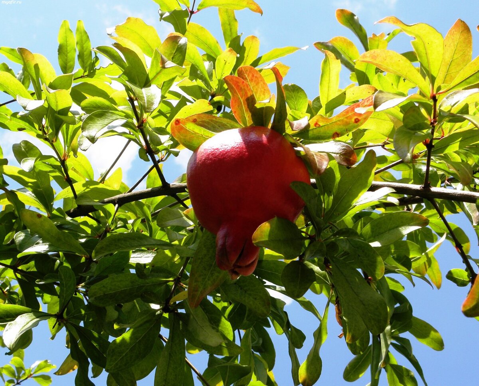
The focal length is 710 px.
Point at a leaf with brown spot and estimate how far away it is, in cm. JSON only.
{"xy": [337, 122], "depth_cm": 49.4}
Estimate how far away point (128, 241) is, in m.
0.519
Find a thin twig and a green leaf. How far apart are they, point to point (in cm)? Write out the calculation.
Thin twig: pixel (132, 198), depth ~ 59.7 cm
Green leaf: pixel (122, 288), depth ~ 54.4 cm
Difference in the image plane ~ 6.9 cm
Depth difference = 59.7 - 54.4 = 5.3 cm
Straight-line distance = sqrt(difference in the image plane**2 + depth difference**2) = sqrt(6.9**2 + 5.3**2) = 8.7 cm
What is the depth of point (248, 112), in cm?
49.6
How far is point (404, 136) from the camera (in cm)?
47.1
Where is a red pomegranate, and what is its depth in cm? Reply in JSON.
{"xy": [244, 191], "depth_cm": 43.2}
